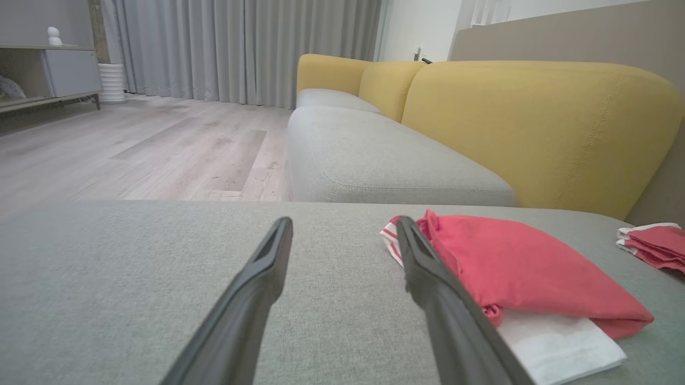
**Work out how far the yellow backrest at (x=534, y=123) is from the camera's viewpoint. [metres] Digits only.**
0.71

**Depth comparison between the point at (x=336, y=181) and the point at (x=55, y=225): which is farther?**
point at (x=336, y=181)

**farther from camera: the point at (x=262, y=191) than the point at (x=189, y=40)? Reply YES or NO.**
NO.

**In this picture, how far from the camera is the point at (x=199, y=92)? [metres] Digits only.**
3.19

